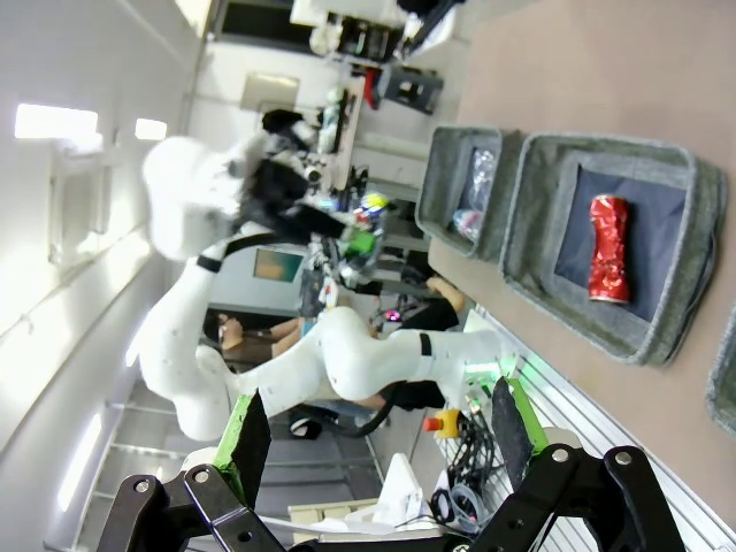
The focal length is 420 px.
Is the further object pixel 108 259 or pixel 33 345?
pixel 108 259

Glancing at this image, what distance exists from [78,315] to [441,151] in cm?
266.3

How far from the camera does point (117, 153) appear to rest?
2775mm

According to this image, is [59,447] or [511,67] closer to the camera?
[511,67]

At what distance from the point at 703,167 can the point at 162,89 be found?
433.1cm

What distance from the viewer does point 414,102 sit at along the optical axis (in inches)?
123.70

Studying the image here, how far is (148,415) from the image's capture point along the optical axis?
11.018 feet

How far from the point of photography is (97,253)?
2.660 metres

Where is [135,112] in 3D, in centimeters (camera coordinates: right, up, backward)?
(-193.2, 145.7, -295.5)

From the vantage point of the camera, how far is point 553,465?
89mm

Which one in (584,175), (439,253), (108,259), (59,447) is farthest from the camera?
(108,259)

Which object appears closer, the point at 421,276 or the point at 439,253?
the point at 439,253

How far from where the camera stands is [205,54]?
175.82 inches

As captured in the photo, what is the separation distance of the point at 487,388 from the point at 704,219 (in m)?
0.660

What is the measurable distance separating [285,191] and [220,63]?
16.842 feet

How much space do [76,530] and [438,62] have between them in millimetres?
4607

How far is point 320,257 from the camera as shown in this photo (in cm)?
265.7

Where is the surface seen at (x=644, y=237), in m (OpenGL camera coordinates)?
(0.326, 0.057, -0.415)

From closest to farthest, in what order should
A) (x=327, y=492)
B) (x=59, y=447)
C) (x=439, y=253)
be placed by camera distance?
1. (x=439, y=253)
2. (x=59, y=447)
3. (x=327, y=492)

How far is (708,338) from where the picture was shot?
1.051ft

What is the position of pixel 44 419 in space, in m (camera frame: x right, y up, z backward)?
(-1.935, -0.803, -1.914)

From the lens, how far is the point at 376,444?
3.728 metres

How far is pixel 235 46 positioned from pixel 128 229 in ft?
9.275
